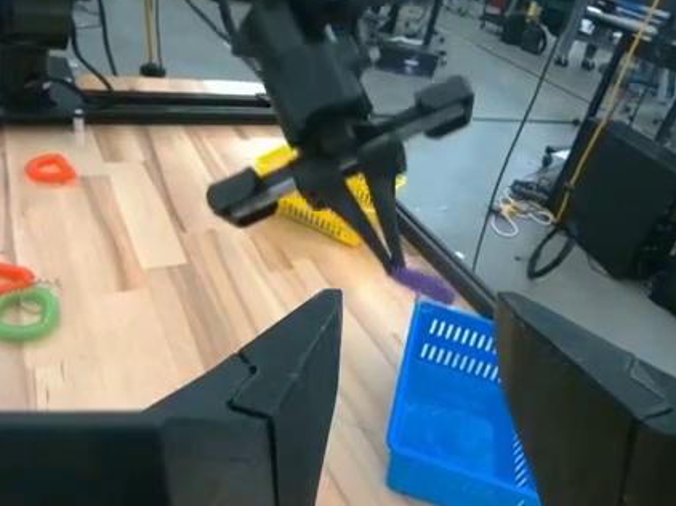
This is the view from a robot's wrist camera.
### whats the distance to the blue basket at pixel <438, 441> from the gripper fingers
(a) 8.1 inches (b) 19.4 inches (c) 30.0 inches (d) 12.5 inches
d

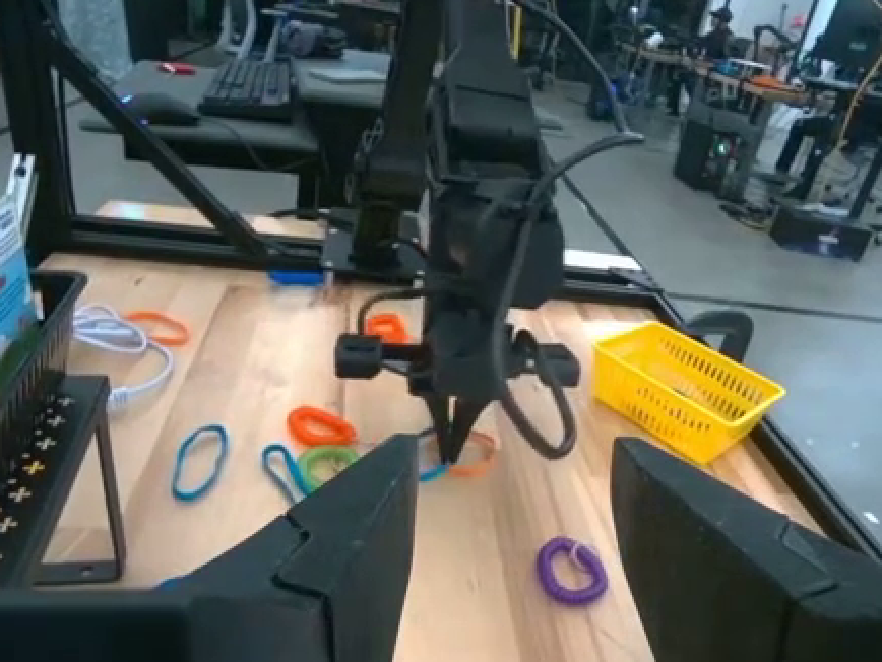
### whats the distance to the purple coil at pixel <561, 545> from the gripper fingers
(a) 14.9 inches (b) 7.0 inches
a

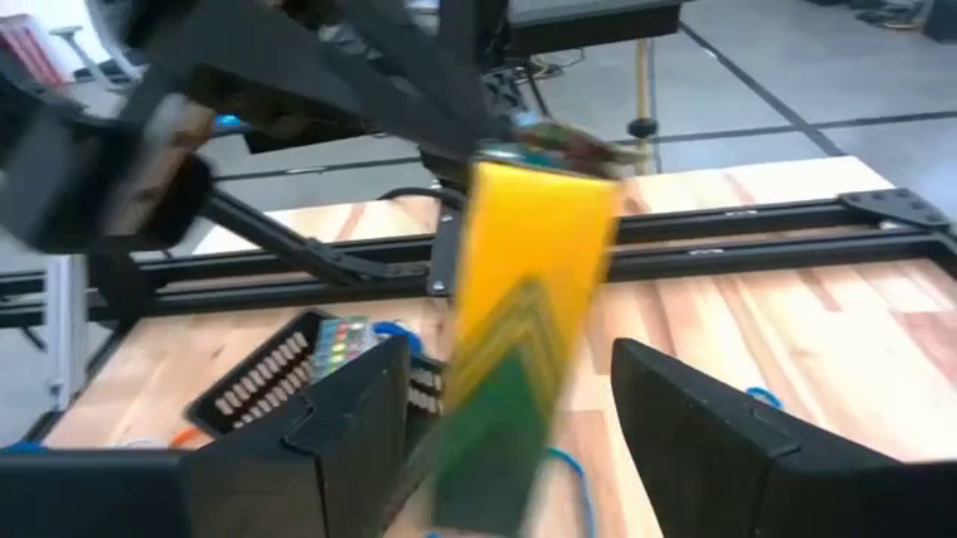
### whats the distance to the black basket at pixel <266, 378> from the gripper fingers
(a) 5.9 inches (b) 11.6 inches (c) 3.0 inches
b

